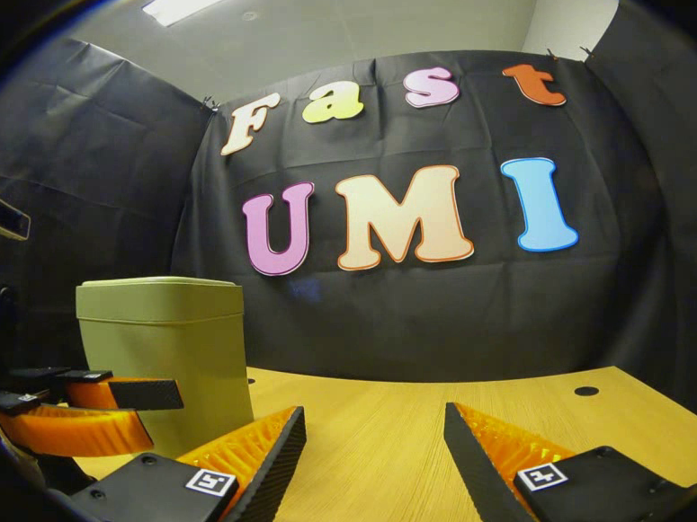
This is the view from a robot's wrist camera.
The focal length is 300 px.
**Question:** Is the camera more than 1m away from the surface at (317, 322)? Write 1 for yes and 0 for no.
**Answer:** 0

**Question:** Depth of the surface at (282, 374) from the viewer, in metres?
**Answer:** roughly 0.836m

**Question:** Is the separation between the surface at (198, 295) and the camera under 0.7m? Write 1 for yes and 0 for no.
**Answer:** 1

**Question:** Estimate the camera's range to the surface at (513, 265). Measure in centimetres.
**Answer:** roughly 63.1cm

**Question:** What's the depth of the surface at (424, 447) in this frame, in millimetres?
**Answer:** roughly 332mm

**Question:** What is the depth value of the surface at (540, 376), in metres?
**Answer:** roughly 0.569m

